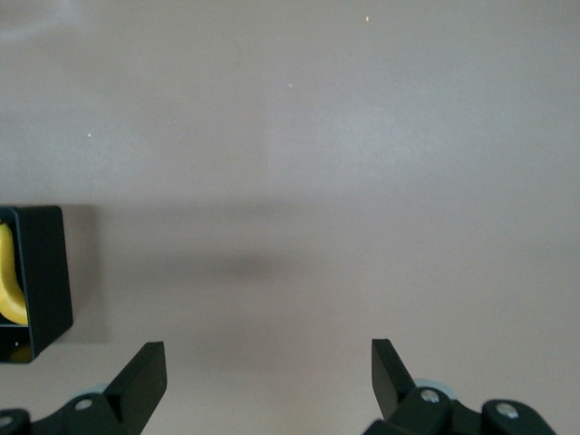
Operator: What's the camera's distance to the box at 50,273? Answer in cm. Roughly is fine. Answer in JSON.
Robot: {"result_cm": 56}
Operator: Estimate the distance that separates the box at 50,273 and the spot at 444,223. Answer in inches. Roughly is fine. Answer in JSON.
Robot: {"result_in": 25}
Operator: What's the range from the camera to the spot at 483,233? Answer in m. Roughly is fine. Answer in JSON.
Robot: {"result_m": 0.55}
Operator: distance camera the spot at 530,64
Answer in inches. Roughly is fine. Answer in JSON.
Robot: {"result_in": 20}
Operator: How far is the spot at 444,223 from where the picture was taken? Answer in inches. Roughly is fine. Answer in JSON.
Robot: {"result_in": 22}
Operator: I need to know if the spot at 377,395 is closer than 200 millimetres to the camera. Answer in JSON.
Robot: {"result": true}
